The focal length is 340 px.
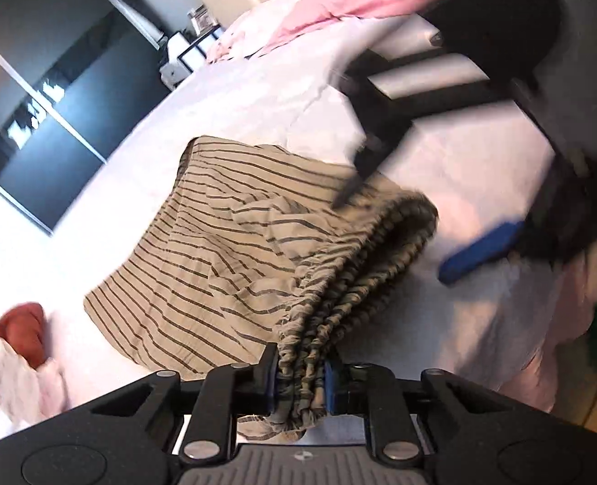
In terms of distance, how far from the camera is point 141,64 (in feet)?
7.11

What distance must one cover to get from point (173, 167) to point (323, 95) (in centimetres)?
34.7

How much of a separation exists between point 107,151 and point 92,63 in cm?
72.3

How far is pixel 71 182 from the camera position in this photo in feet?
7.03

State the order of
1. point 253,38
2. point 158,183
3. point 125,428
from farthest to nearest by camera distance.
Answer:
point 253,38 → point 158,183 → point 125,428

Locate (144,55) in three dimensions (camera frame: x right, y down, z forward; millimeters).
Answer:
(-1181, -1465, 2151)

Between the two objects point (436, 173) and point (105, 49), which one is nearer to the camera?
point (436, 173)

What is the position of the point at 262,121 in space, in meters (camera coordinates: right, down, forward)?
(-0.056, -0.190, 0.510)

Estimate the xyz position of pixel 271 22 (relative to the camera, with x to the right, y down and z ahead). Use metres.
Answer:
(-0.097, -0.787, 1.036)

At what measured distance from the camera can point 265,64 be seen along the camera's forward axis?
2.573ft

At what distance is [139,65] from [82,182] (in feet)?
3.23

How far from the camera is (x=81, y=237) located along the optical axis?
83.9 cm

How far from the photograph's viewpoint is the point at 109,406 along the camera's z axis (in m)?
0.07

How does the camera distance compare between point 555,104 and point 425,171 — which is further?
point 425,171

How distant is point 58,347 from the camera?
46.6 centimetres

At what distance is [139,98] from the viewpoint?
225.2cm

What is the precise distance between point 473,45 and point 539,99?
0.95 inches

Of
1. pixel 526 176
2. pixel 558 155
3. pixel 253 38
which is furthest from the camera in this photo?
pixel 253 38

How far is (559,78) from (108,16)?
291.1cm

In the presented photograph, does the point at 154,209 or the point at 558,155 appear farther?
the point at 154,209

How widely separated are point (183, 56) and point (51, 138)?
3.981 ft

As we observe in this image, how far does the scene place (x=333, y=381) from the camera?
101 millimetres

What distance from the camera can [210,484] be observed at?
47mm
